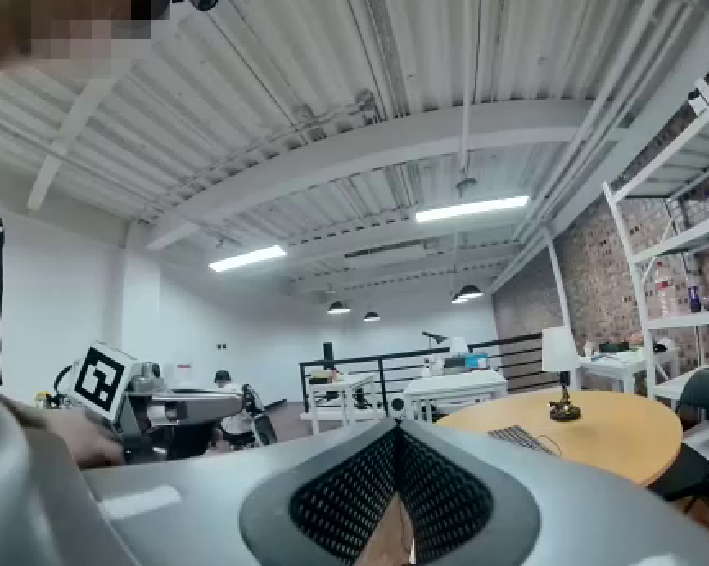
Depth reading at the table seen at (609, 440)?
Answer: 0.42 m
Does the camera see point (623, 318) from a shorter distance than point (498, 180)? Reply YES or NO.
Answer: YES
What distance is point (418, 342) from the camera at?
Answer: 5.23 m
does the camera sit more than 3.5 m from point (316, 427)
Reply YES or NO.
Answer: NO
